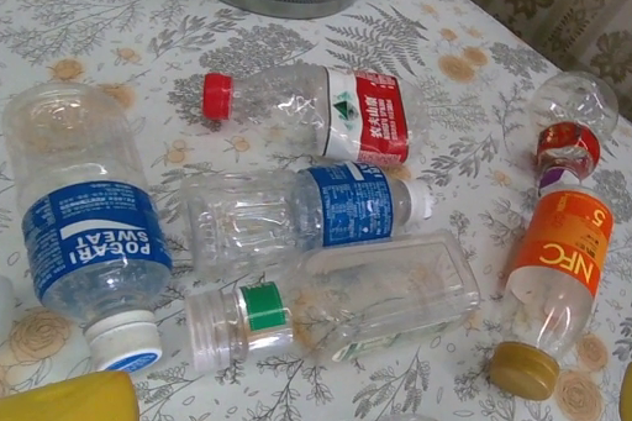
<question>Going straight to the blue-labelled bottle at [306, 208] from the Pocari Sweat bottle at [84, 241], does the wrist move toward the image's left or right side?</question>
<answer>Right.</answer>
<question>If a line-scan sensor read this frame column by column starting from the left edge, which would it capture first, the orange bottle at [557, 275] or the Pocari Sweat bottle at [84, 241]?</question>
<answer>The Pocari Sweat bottle.</answer>
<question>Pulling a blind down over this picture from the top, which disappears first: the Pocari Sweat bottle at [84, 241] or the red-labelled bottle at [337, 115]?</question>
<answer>The red-labelled bottle.</answer>
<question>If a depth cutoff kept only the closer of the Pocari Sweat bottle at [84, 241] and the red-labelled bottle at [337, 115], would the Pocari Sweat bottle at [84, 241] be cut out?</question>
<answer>No.</answer>
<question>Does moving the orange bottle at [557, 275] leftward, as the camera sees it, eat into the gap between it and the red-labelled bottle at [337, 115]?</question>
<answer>Yes.</answer>
